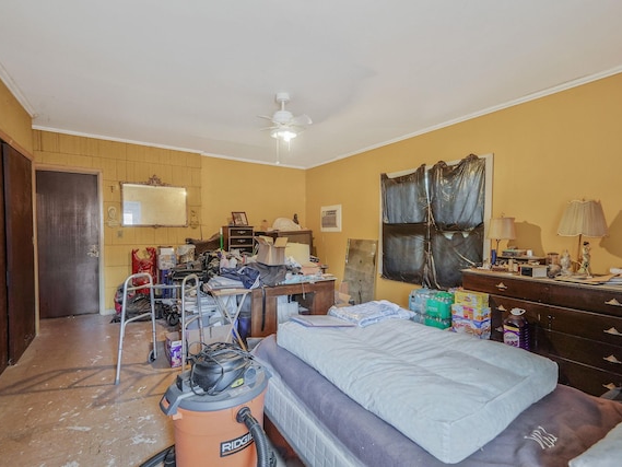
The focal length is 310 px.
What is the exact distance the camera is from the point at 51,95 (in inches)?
131

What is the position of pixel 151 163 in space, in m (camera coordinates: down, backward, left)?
(-1.13, -5.10, 2.57)

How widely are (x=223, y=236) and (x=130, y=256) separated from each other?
4.69 ft

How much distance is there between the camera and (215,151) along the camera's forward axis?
5512 millimetres

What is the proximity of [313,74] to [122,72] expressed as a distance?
166 centimetres

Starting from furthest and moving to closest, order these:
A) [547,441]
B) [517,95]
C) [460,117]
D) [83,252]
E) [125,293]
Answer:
1. [83,252]
2. [460,117]
3. [517,95]
4. [125,293]
5. [547,441]

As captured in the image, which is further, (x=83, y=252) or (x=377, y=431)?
(x=83, y=252)

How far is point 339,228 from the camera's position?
575cm

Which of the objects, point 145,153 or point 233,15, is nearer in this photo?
point 233,15

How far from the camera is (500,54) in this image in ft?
7.71

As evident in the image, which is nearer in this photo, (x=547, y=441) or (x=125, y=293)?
(x=547, y=441)

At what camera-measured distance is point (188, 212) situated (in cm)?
540

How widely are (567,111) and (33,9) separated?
424cm

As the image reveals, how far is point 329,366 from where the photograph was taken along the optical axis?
1480 mm

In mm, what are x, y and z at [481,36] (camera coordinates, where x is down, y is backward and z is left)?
(-1391, -2147, -1209)

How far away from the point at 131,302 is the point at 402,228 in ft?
13.5

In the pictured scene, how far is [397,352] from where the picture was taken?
1597 mm

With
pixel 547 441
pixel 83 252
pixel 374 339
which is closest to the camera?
pixel 547 441

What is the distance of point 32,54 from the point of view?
2.53m

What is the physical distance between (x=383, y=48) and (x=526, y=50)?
3.59 ft

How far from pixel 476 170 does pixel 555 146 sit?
0.78 meters

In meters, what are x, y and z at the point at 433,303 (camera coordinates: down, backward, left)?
(0.83, -3.63, -1.46)

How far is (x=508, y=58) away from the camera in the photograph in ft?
7.89
